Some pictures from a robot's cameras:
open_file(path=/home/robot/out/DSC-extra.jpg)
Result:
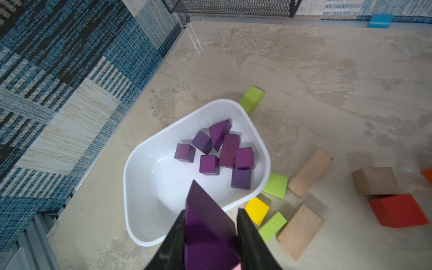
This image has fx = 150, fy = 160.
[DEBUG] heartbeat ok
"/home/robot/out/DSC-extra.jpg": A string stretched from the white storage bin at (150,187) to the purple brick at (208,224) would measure 285 millimeters.
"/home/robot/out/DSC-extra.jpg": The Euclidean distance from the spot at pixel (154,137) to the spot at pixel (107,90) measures 291 millimeters.
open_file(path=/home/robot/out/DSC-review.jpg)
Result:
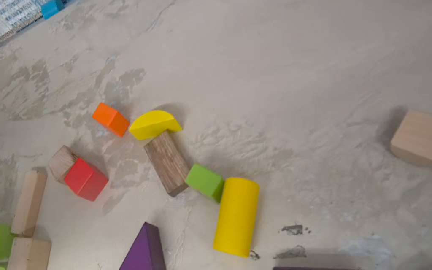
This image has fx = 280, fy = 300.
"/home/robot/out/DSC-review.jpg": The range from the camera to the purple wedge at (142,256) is 237 millimeters.
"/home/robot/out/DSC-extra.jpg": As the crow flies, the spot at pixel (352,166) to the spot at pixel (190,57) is 435 millimeters.
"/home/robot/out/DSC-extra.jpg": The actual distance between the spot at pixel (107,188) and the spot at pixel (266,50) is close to 490 millimeters.
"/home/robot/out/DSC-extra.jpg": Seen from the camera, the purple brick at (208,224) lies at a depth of 75 millimeters.
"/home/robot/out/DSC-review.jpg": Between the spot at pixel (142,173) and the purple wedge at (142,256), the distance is 89 millimeters.
